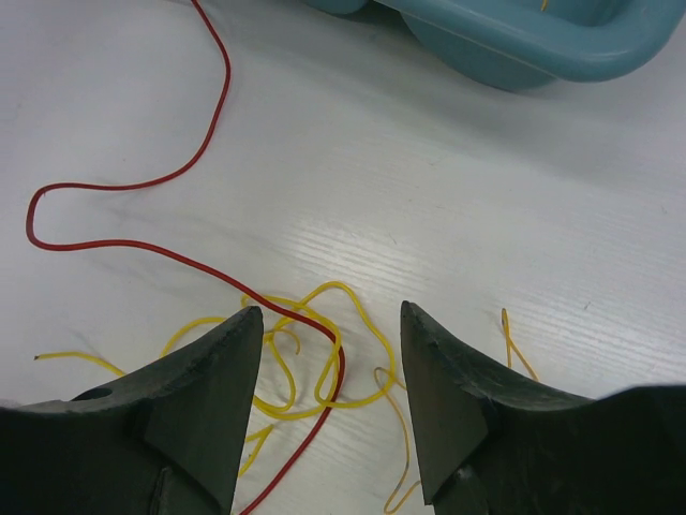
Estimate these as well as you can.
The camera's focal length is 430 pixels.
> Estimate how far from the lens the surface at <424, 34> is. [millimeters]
Roughly 238 millimeters.
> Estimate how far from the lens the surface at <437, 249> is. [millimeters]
Roughly 250 millimeters.
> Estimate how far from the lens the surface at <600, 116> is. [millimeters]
Roughly 243 millimeters.
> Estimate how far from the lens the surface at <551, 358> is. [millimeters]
Roughly 227 millimeters.
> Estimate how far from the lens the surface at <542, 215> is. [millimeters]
Roughly 241 millimeters.
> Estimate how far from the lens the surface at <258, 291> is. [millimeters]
Roughly 270 millimeters.
